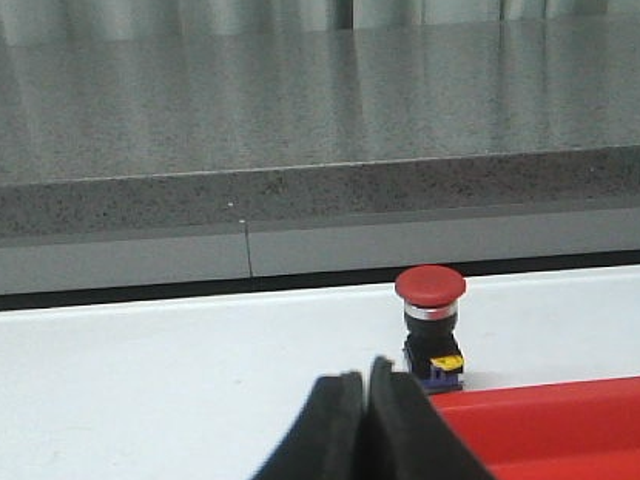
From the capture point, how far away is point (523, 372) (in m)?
0.45

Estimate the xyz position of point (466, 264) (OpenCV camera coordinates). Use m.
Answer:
(0.113, 0.019, 0.578)

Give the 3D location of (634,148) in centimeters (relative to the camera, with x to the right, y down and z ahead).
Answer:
(22.3, -6.4, 52.7)

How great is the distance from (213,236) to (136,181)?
66 millimetres

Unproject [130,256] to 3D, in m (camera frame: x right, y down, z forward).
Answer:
(-0.138, 0.012, 0.561)

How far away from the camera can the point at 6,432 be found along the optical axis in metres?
0.43

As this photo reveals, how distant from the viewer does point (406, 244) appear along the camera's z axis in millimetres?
565

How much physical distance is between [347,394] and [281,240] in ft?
1.48

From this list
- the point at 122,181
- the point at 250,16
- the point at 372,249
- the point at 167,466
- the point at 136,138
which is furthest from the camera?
the point at 250,16

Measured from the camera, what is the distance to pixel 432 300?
1.278 feet

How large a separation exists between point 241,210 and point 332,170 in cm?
7.1

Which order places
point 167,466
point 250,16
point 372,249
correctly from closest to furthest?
1. point 167,466
2. point 372,249
3. point 250,16

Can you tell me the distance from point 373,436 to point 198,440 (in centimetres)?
32.7

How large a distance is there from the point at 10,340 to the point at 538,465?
0.36 meters

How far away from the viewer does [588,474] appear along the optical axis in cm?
36.1

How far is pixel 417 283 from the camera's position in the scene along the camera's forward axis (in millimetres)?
400

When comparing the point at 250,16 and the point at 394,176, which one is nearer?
the point at 394,176

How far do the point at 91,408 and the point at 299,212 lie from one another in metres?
0.19

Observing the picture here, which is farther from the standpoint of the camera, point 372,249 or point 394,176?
point 372,249

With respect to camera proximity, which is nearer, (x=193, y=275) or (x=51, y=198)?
(x=51, y=198)

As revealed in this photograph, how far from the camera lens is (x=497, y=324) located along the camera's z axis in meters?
0.50

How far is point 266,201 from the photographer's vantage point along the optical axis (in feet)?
1.76

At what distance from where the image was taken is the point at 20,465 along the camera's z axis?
1.335 feet
